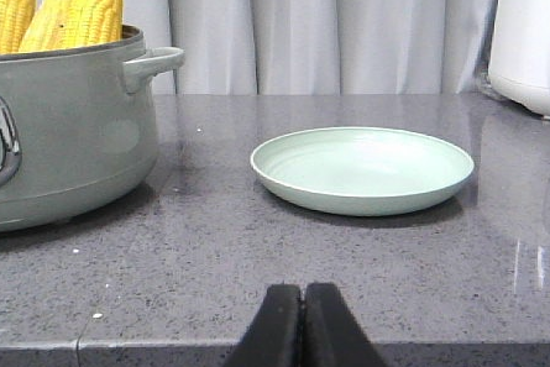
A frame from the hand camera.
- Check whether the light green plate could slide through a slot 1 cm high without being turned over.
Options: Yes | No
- No
